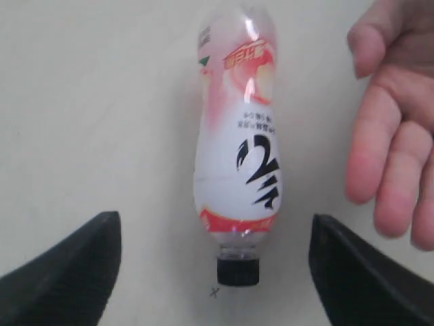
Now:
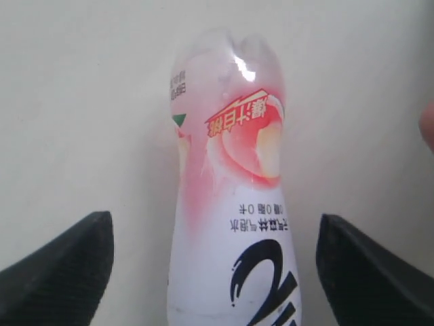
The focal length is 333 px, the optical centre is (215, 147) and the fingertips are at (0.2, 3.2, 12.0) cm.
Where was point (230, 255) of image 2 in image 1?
[237, 141]
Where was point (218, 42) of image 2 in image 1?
[233, 8]
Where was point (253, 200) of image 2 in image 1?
[253, 110]
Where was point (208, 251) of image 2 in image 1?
[222, 140]
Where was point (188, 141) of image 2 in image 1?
[211, 75]
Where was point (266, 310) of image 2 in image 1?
[259, 174]
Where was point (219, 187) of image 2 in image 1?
[230, 101]
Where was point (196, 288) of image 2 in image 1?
[214, 163]
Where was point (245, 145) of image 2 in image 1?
[249, 75]
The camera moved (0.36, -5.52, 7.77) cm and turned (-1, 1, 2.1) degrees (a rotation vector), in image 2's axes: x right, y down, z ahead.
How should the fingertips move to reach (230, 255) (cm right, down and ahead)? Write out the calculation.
Same point in image 1: (237, 141)
Lens distortion: small
Corrected for the turn = (237, 141) rotated by (1, -1, -2.1) degrees = (231, 134)
Shift in y = 134 - 255 = -121 px
Pixels from centre = 134 - 147 = -13 px
Depth = (focal length * move down - pixels from centre * move ahead) / shift = (333 * (-5.52) - (-13) * 7.77) / (-121) = (-1838.16 - (-101.01)) / (-121) = -1737.15 / (-121) = 14.4 cm
Right of the camera = (x - centre x) * depth / focal length = (230 - 215) * 14.4 / 333 = 0.6 cm
Down from the camera = (y - centre y) * depth / focal length = (255 - 147) * 14.4 / 333 = 4.7 cm
From the fingertips = (right, down, depth) - fingertips = (0.6, 4.7, 14.4) - (0.2, 3.2, 12.0) = (0.4, 1.5, 2.4) cm
Would closing now pinch that exact spot? no
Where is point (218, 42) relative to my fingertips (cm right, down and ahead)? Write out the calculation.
Same point in image 1: (233, 8)
Lens distortion: small
Corrected for the turn = (233, 8) rotated by (1, -1, -2.1) degrees = (222, 1)
Shift in y = 1 - 42 = -41 px
Pixels from centre = 1 - 147 = -146 px
Depth = (focal length * move down - pixels from centre * move ahead) / shift = (333 * (-5.52) - (-146) * 7.77) / (-41) = (-1838.16 - (-1134.42)) / (-41) = -703.74 / (-41) = 17.2 cm
Right of the camera = (x - centre x) * depth / focal length = (218 - 215) * 17.2 / 333 = 0.2 cm
Down from the camera = (y - centre y) * depth / focal length = (42 - 147) * 17.2 / 333 = -5.4 cm
From the fingertips = (right, down, depth) - fingertips = (0.2, -5.4, 17.2) - (0.2, 3.2, 12.0) = (0.0, -8.6, 5.2) cm
Would closing now pinch that exact spot? no
